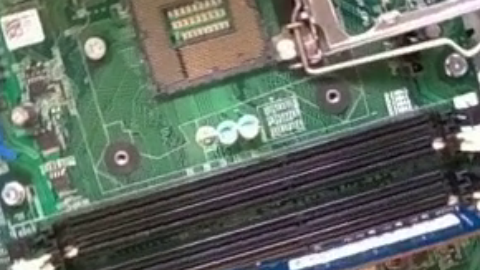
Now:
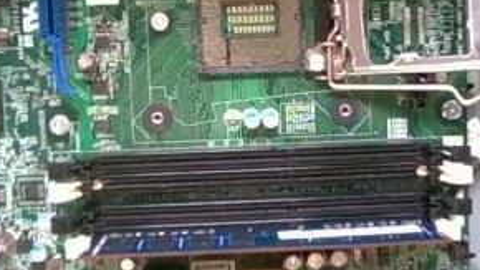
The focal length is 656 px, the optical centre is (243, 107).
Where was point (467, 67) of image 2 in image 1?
[460, 11]
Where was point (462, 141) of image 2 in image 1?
[476, 99]
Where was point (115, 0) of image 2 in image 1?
[39, 37]
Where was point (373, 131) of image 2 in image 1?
[371, 112]
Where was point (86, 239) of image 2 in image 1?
out of view
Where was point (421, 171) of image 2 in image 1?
[437, 144]
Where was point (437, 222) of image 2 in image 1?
[471, 198]
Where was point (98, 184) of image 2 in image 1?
[72, 250]
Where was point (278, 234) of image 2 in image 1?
[291, 264]
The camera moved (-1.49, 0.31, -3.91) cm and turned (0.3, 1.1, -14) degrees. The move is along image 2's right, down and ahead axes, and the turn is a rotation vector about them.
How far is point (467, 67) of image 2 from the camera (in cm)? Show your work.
Match in image 1: (460, 11)
Lens distortion: small
Without the rotation = (460, 11) rotated by (-0.3, -1.1, 14) degrees = (462, 68)
Parallax in x = 462 − 467 = -5 px, too small to triangulate
Depth by eye ≈ 23.8 cm
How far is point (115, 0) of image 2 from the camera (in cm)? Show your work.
Match in image 1: (39, 37)
Lens distortion: small
Without the rotation = (39, 37) rotated by (-0.3, -1.1, 14) degrees = (48, -9)
Parallax in x = 48 − 115 = -67 px
Pixels from centre = 48 − 243 = -195 px
Depth = (focal length × move right − pixels from centre × move ahead) ÷ parallax = (656 × (-1.49) − (-195) × (-3.91)) ÷ (-67) = (-977.44 − 762.45) ÷ (-67) = -1739.89 ÷ (-67) = 26.0 cm
